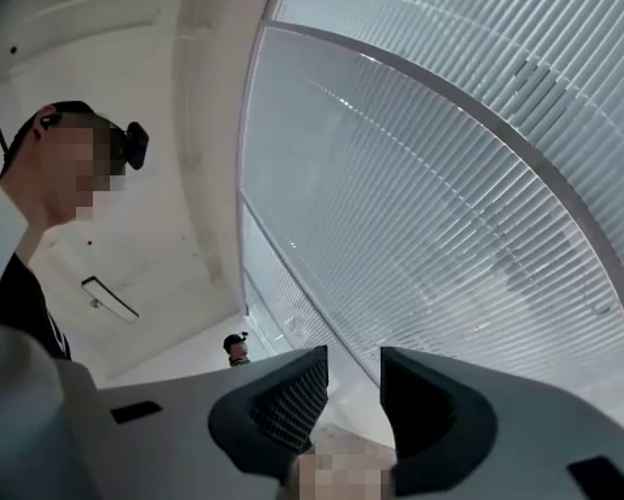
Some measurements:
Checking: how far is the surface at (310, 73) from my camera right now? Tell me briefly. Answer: Roughly 492 millimeters.
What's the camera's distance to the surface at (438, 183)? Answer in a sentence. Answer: The depth is 349 millimeters.
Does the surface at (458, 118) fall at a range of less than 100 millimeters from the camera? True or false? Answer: False
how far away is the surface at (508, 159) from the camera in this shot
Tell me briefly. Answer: Around 220 millimeters.
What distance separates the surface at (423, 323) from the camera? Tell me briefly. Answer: Approximately 526 millimeters.
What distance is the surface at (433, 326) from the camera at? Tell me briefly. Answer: About 498 millimeters.
